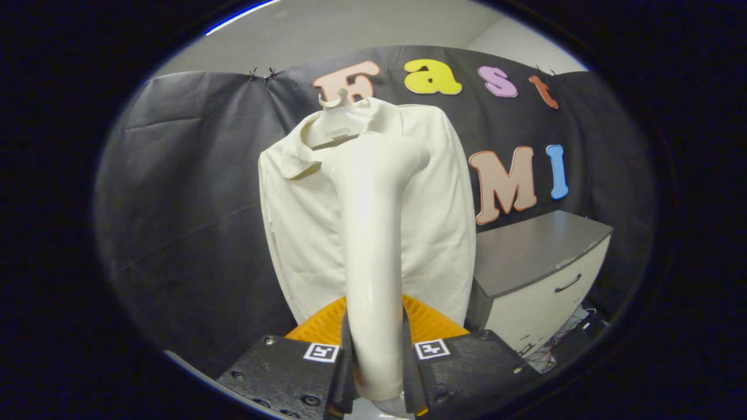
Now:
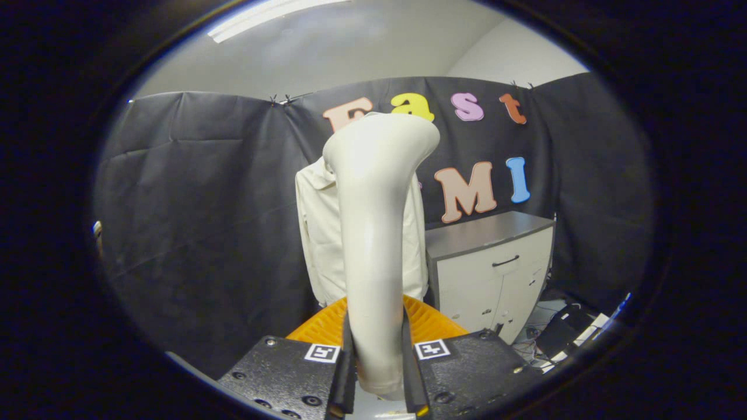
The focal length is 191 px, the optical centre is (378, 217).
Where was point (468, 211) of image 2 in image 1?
[506, 209]
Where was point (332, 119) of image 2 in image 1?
[325, 87]
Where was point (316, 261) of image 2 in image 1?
[295, 296]
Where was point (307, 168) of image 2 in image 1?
[276, 145]
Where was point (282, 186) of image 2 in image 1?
[251, 176]
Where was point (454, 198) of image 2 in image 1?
[492, 191]
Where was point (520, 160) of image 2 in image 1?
[559, 148]
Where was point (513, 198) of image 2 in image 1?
[553, 194]
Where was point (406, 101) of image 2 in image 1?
[424, 67]
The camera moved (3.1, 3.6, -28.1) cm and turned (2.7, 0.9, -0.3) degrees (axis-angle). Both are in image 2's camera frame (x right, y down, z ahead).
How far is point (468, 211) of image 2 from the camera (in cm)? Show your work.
Match in image 1: (506, 209)
Lens distortion: too large to triangulate
Depth ≈ 93.2 cm
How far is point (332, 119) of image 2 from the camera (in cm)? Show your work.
Match in image 1: (325, 87)
Lens distortion: too large to triangulate
Depth ≈ 86.4 cm
